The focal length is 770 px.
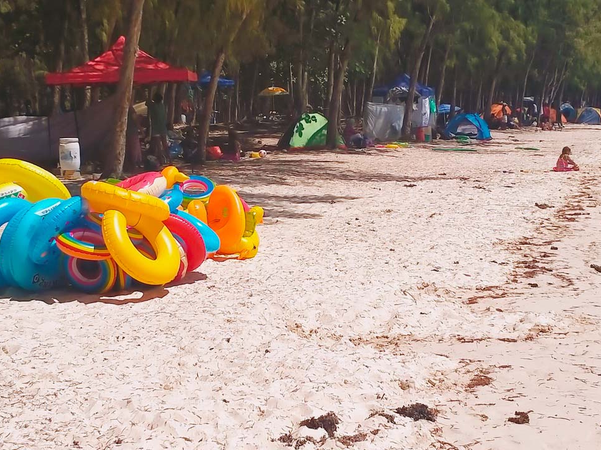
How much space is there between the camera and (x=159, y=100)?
60.1ft

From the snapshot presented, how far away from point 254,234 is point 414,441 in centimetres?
496

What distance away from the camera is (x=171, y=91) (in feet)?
84.8

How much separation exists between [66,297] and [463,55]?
36181mm

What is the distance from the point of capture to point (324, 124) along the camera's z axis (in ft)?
85.9

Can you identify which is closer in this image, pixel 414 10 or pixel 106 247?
pixel 106 247

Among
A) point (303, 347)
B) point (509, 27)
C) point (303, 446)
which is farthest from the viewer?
point (509, 27)

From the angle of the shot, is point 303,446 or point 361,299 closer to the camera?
point 303,446

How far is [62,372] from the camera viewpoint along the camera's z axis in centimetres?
498

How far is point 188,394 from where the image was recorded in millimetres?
4682

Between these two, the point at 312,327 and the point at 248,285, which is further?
the point at 248,285

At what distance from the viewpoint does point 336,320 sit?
626cm

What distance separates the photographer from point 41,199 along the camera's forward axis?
26.8ft

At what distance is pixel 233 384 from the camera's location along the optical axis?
15.9ft

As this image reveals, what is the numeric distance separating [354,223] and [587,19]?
131 ft

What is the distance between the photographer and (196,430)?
4.20m

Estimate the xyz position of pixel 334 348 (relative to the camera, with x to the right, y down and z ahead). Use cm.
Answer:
(24, 89, 555)

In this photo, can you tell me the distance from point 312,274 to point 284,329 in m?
1.88

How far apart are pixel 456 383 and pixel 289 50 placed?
23.7m

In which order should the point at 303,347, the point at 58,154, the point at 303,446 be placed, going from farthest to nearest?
the point at 58,154, the point at 303,347, the point at 303,446

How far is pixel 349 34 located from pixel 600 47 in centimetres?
3217

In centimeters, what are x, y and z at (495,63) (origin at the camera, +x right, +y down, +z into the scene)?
(1118, -929, 4462)

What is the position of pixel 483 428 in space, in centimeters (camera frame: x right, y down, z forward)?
(100, 112, 426)
